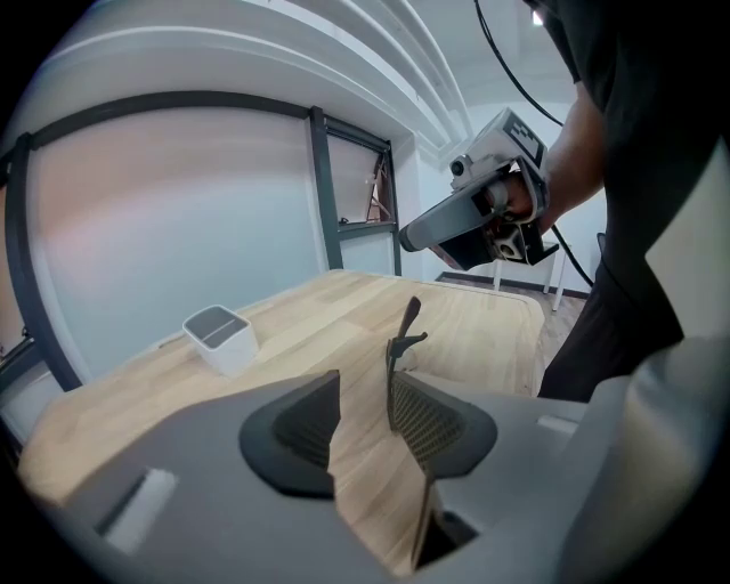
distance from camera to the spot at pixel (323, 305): 469 mm.
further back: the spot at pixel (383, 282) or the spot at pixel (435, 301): The spot at pixel (383, 282).
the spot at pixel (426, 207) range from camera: 1647 mm.
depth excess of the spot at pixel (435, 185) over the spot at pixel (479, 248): 1680 mm.
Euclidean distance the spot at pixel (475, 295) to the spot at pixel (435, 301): 121 mm.
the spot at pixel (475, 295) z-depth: 419 mm.
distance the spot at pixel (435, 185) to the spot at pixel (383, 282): 1961 mm.
